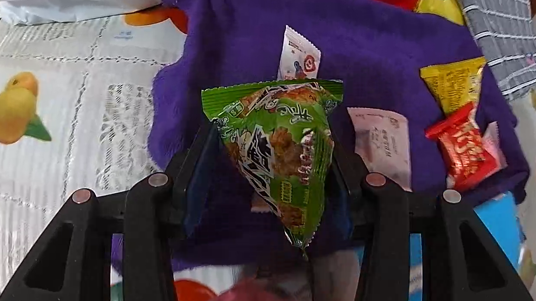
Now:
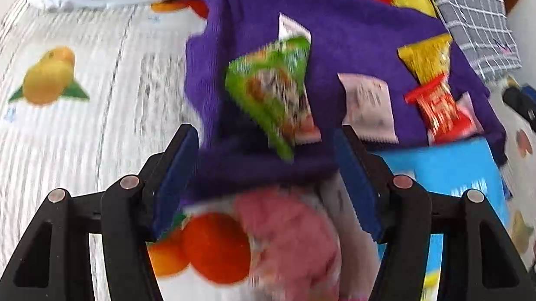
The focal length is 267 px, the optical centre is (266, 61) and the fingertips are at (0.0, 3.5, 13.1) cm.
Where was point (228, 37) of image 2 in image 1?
[213, 53]
